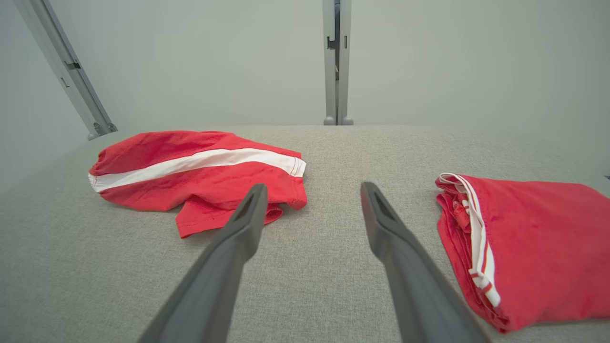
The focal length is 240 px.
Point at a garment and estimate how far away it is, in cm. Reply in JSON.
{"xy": [168, 168], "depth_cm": 31.7}
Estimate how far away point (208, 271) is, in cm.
6.6
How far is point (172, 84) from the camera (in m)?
0.912
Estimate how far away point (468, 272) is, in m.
0.219
